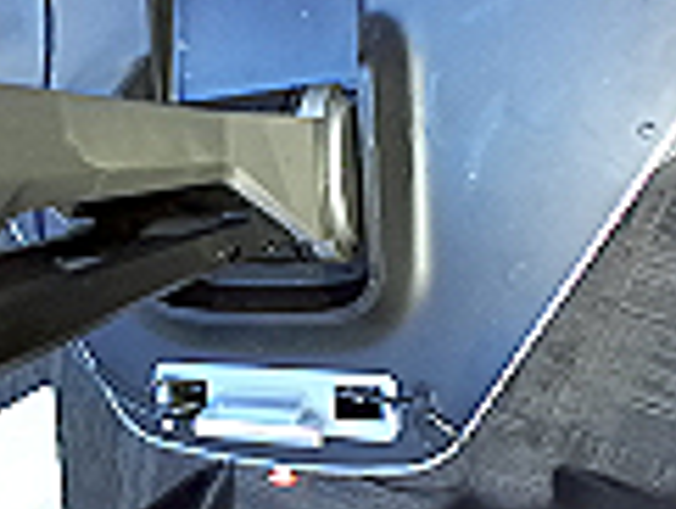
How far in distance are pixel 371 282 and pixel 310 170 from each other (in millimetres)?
116

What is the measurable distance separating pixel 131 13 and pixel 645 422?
0.73 meters

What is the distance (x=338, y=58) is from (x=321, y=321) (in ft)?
0.73

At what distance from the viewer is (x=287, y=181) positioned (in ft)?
0.93

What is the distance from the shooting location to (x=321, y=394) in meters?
0.41

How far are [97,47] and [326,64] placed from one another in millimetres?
222

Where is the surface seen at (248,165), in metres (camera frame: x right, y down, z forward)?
(-0.046, -0.046, 0.249)

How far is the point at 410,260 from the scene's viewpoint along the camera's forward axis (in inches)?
15.28

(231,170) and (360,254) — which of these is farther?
(360,254)

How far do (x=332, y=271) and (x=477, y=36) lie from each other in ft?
0.69

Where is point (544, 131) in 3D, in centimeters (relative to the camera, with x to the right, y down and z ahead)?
(14.8, -8.8, 35.8)

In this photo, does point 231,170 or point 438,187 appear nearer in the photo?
point 231,170

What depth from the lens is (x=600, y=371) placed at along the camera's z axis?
620 millimetres

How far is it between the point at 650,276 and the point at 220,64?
531 mm

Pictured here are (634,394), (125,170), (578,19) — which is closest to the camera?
(125,170)

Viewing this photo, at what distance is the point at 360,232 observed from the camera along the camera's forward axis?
380 millimetres

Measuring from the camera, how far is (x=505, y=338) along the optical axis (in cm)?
37.7

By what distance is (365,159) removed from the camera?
1.233 feet

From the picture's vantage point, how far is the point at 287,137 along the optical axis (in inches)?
11.20

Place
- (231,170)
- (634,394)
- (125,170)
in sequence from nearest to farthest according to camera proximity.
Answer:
(125,170), (231,170), (634,394)

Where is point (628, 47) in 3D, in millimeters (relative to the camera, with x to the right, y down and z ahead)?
(196, -140, 340)

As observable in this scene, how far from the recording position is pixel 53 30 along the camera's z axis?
454mm

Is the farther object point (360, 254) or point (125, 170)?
point (360, 254)
